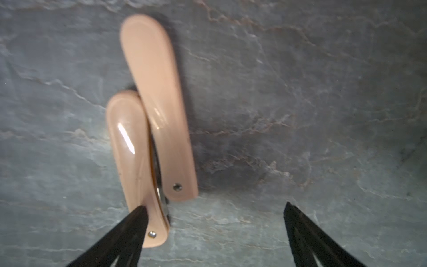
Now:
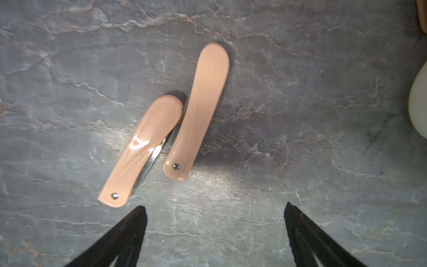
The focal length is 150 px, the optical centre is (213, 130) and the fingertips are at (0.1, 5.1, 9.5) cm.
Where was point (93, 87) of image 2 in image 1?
[69, 86]
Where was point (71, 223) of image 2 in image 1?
[46, 250]
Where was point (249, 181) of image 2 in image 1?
[263, 203]
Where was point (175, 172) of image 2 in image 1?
[176, 193]
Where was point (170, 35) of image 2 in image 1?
[173, 21]
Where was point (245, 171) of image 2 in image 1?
[259, 192]
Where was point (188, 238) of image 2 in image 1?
[188, 264]
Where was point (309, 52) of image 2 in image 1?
[348, 53]
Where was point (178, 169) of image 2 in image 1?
[181, 190]
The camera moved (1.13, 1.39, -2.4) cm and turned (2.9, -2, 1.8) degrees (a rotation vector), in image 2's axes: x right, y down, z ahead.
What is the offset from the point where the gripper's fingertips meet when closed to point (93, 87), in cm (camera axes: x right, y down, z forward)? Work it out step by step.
In image 1: (69, 86)
Lens distortion: small
With the camera's turn undone = (69, 86) rotated by (-2.9, 2, -1.8) degrees = (79, 100)
Shift in x = 79 - 93 = -14 px
Pixels from centre = 79 - 213 = -134 px
Depth = (focal length * move right - pixels from centre * move ahead) / shift = (150 * 1.13 - (-134) * (-2.4)) / (-14) = (169.5 - 321.6) / (-14) = -152.1 / (-14) = 10.9 cm
Right of the camera = (x - centre x) * depth / focal length = (93 - 213) * 10.9 / 150 = -8.7 cm
Down from the camera = (y - centre y) * depth / focal length = (87 - 130) * 10.9 / 150 = -3.1 cm
From the fingertips = (right, down, depth) - fingertips = (-8.7, -3.1, 10.9) - (0.1, 5.1, 9.5) = (-8.8, -8.2, 1.4) cm
Between the fingers? no
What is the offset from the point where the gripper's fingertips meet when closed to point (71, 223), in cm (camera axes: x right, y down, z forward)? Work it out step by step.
In image 1: (46, 250)
Lens distortion: small
With the camera's turn undone = (46, 250) rotated by (-2.9, 2, -1.8) degrees = (54, 263)
Shift in y = 263 - 223 = 40 px
Pixels from centre = 263 - 130 = 133 px
Depth = (focal length * move down - pixels from centre * move ahead) / shift = (150 * 1.39 - 133 * (-2.4)) / 40 = (208.5 - (-319.2)) / 40 = 527.7 / 40 = 13.2 cm
Right of the camera ≈ -12.6 cm
Down from the camera ≈ 7.6 cm
From the fingertips = (right, down, depth) - fingertips = (-12.6, 7.6, 13.2) - (0.1, 5.1, 9.5) = (-12.7, 2.5, 3.7) cm
Between the fingers? no
